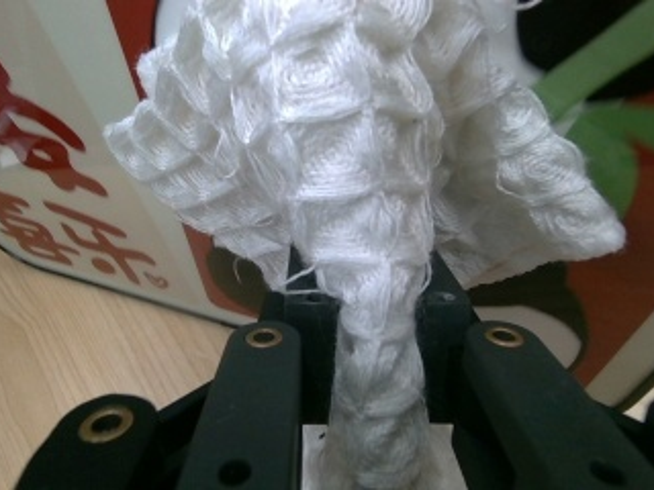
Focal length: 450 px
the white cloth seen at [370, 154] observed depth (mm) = 70
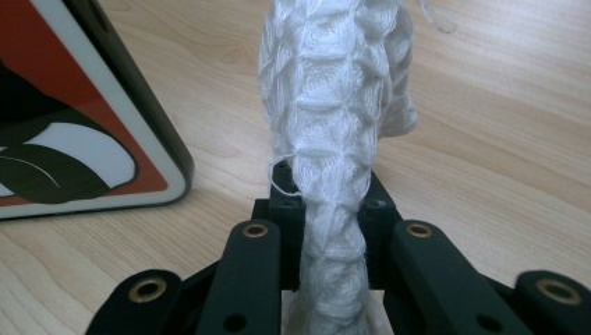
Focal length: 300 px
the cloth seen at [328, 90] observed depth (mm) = 76
